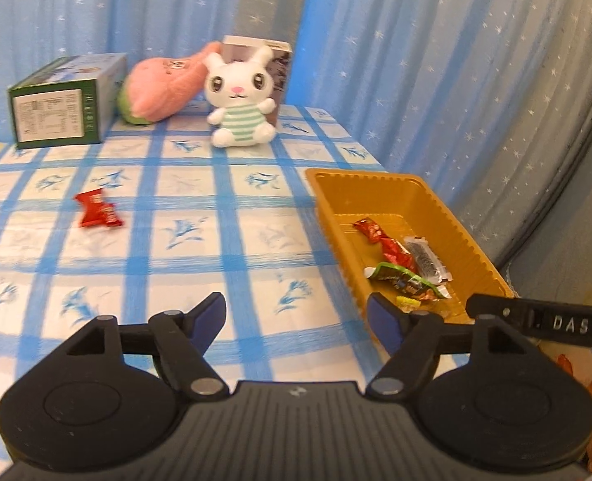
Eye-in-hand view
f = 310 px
1. Can you tell how far point [448, 75] is from the camera?
(A) 724 millimetres
(B) 1256 millimetres
(A)
2. Can you tell how far point [79, 252] is from the camera?
(A) 98 millimetres
(B) 175 millimetres
(C) 312 millimetres
(C)
3. Can you tell how far point [477, 10] is from the camera?
(A) 157 millimetres
(B) 587 millimetres
(C) 378 millimetres
(D) 244 millimetres
(B)
4. Can you tell how far point [204, 101] is from the camera?
(A) 1166 millimetres
(B) 710 millimetres
(B)
